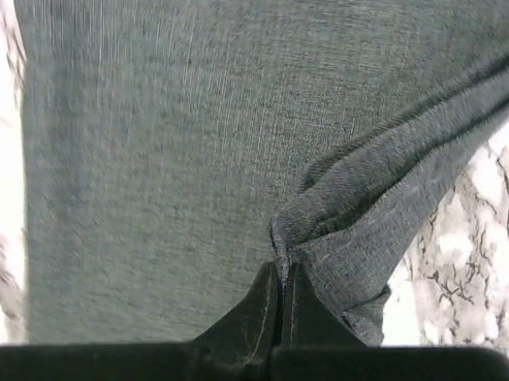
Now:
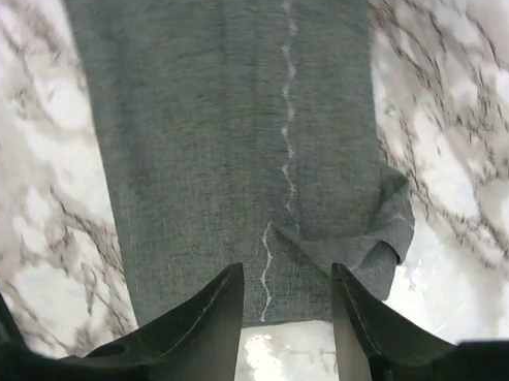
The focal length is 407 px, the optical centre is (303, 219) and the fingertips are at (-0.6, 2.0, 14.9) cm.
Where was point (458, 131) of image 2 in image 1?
[431, 287]
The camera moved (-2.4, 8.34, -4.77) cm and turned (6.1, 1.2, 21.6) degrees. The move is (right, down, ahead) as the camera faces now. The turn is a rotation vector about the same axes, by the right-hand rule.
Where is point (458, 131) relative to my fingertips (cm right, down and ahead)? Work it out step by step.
In image 1: (431, 287)
Lens distortion: small
Corrected for the turn = (431, 287) rotated by (-6.1, -1.2, -21.6) degrees = (448, 279)
Shift in y = 279 - 131 = 148 px
Pixels from centre = 279 - 219 = 60 px
Depth = (focal length · move down - pixels from centre · move ahead) / shift = (407 · 8.34 - 60 · (-4.77)) / 148 = (3394.38 - (-286.2)) / 148 = 3680.58 / 148 = 24.9 cm
Right of the camera = (x - centre x) · depth / focal length = (458 - 303) · 24.9 / 407 = 9.5 cm
Down from the camera = (y - centre y) · depth / focal length = (131 - 219) · 24.9 / 407 = -5.4 cm
From the fingertips = (right, down, depth) - fingertips = (9.5, -5.4, 24.9) - (-0.6, 2.0, 14.9) = (10.1, -7.4, 10.0) cm
Between the fingers? no
